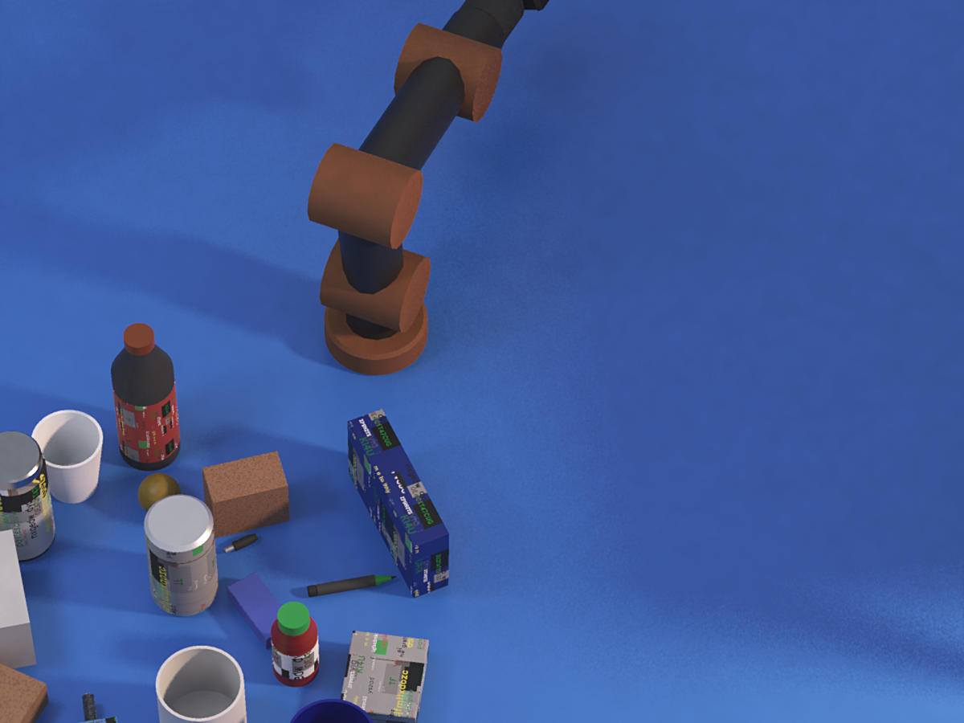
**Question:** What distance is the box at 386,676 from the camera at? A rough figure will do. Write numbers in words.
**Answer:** three hundred forty-seven centimetres

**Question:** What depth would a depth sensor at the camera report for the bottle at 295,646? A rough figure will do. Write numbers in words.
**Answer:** three hundred forty-four centimetres

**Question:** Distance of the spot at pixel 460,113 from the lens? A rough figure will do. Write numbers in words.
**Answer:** three hundred seventy-two centimetres

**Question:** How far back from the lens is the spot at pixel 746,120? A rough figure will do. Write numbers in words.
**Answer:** three hundred ninety-two centimetres

